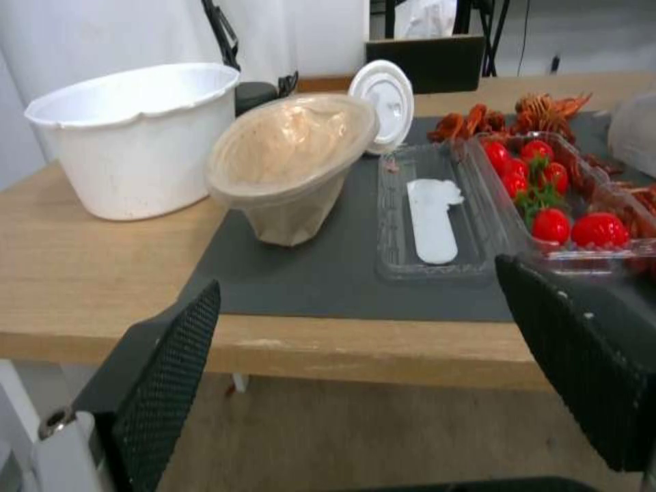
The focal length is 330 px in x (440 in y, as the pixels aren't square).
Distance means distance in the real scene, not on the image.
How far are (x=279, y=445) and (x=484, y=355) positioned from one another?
0.941m

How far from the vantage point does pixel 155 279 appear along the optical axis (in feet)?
0.982

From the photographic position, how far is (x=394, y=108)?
431 mm

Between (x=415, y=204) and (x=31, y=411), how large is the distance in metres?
0.468

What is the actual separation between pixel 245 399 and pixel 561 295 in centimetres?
118.1

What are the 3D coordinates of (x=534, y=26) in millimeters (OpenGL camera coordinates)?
(1552, 1242, -2459)

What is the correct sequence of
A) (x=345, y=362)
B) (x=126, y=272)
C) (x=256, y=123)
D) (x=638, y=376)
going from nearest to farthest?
(x=638, y=376) < (x=345, y=362) < (x=126, y=272) < (x=256, y=123)

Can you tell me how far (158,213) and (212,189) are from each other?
0.155 m

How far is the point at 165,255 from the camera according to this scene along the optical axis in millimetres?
327

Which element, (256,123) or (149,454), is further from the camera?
(256,123)

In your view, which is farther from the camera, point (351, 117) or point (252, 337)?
point (351, 117)

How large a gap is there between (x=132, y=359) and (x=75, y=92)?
48.0 centimetres

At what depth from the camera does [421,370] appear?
0.222 metres

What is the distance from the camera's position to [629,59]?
8.239 ft

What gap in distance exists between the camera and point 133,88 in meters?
0.481

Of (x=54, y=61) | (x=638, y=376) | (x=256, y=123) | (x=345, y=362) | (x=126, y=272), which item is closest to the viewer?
(x=638, y=376)

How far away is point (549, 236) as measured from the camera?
0.267 meters

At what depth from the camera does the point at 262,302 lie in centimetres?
26.6

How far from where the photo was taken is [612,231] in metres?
0.252

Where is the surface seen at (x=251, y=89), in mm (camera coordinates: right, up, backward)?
(-152, 244, -680)

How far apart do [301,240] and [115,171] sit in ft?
0.662

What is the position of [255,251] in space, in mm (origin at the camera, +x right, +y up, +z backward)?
(-67, -2, -317)
